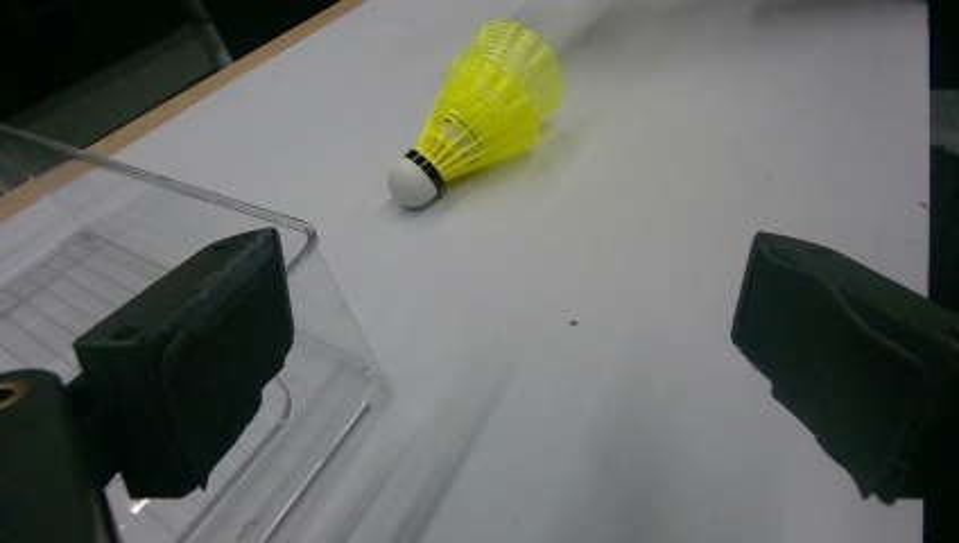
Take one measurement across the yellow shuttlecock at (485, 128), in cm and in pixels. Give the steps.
Actual size ≈ 5.4 cm
Edges: (436, 99), (522, 150)
Size in pixels = √((522 − 436)² + (150 − 99)²) = 100 px
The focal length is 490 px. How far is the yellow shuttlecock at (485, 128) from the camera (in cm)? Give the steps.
Depth = focal length × actual size ÷ size in pixels = 490 × 5.4 ÷ 100 = 26.5 cm
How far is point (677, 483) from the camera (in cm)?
15.0
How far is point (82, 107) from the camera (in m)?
1.42
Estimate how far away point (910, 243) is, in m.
0.20
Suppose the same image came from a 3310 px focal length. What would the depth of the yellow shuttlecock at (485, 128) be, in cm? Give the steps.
Depth = focal length × actual size ÷ size in pixels = 3310 × 5.4 ÷ 100 = 178.7 cm
